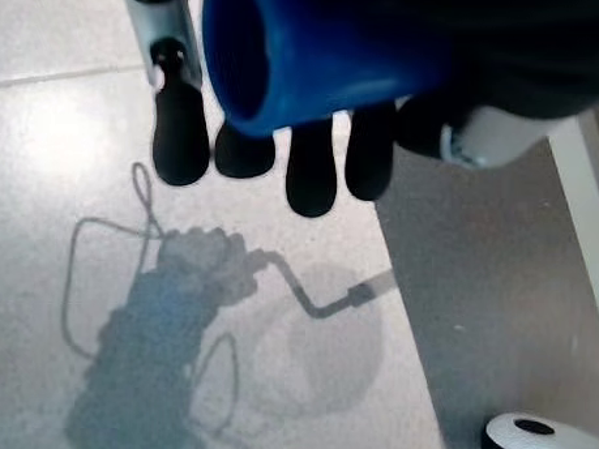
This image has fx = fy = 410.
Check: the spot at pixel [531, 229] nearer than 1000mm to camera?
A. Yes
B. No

A.

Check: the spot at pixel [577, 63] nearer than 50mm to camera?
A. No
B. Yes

A.

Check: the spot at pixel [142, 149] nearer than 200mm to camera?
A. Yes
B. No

B.

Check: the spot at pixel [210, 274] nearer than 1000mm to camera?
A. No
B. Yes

B.

